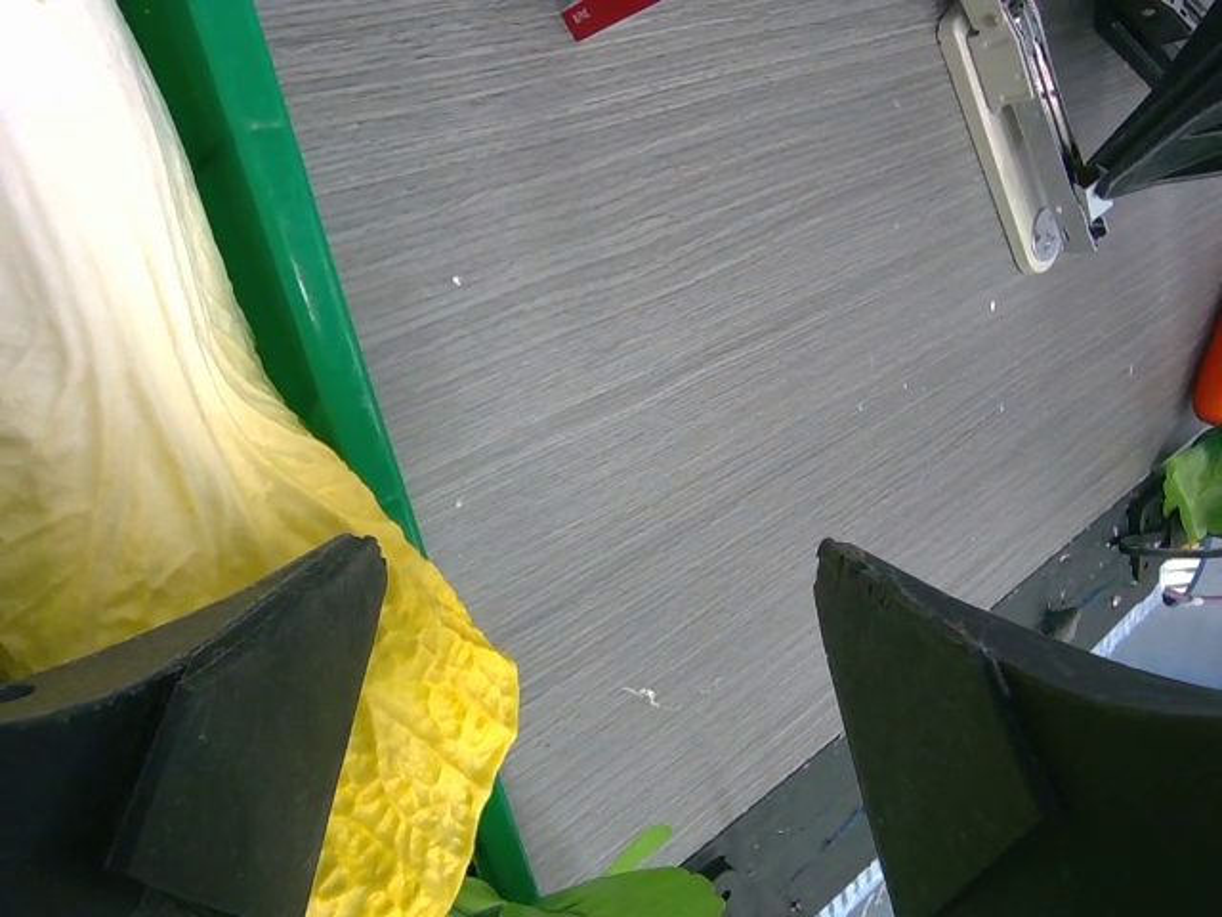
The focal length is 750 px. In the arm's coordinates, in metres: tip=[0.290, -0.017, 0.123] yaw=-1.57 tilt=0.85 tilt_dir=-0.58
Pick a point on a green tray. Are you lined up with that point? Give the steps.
Green tray: pixel (205, 48)
Going straight down, the gripper lands at: (413, 461)
Error right in the image ≈ -0.058 m
Error up in the image ≈ 0.095 m
Image right, in the arm's axes = (cos(yaw), sin(yaw)) = (cos(-1.57), sin(-1.57)) = (0.001, -1.000)
Image up, in the arm's axes = (-sin(yaw), cos(yaw)) = (1.000, 0.001)
Move = error right · image right + error up · image up = -0.058 · (0.001, -1.000) + 0.095 · (1.000, 0.001) = (0.095, 0.058) m
Goal = tip + move = (0.290, -0.017) + (0.095, 0.058) = (0.385, 0.041) m
Length of the move = √(0.095² + 0.058²) = 0.111 m
Lined up (within 0.02 m)? 0.111 ≥ 0.02, so no
